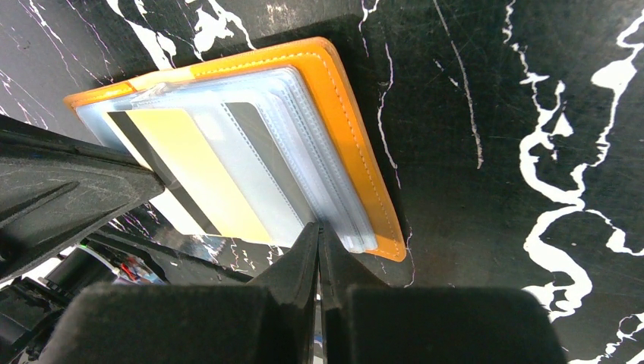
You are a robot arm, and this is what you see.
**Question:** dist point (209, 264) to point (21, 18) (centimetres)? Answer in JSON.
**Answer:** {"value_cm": 21.6}

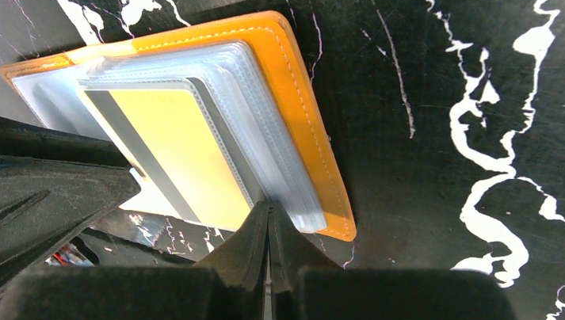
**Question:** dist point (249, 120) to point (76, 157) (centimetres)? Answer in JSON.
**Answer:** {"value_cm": 9.5}

